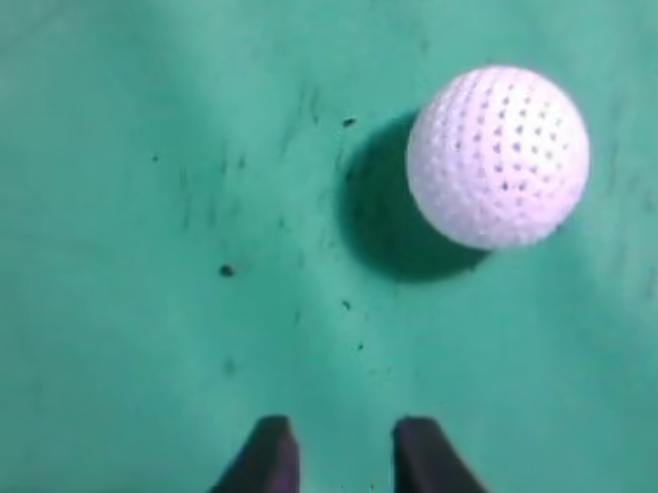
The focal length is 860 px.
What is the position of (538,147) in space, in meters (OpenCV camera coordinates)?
(0.044, -0.021, 0.180)

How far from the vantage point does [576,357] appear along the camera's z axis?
21.5 centimetres

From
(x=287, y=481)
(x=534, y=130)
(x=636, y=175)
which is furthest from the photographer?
(x=636, y=175)

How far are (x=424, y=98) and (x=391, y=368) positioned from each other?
69mm

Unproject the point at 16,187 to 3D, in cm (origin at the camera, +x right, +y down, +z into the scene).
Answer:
(-8.0, -1.5, 22.3)

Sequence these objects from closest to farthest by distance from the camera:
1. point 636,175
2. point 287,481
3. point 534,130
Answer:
1. point 287,481
2. point 534,130
3. point 636,175

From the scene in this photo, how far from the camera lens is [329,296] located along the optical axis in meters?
0.22

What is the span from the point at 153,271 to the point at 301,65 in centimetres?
6.5

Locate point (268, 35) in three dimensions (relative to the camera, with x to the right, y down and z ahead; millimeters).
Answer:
(-15, -54, 219)

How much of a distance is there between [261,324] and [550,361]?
0.07 metres

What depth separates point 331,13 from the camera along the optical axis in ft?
0.71

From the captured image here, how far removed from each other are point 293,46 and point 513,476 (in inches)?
4.82

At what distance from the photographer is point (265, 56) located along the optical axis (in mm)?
219

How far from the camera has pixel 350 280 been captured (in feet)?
0.72

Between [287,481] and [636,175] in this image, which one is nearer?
[287,481]

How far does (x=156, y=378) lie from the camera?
0.22 meters

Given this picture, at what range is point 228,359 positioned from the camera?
22.0 centimetres

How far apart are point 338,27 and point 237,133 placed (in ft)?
0.12

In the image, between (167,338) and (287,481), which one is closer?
(287,481)

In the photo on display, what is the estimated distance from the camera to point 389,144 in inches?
8.54

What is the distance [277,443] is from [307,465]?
119 mm

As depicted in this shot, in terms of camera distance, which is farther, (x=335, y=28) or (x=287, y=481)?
(x=335, y=28)

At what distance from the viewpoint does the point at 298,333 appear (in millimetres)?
219
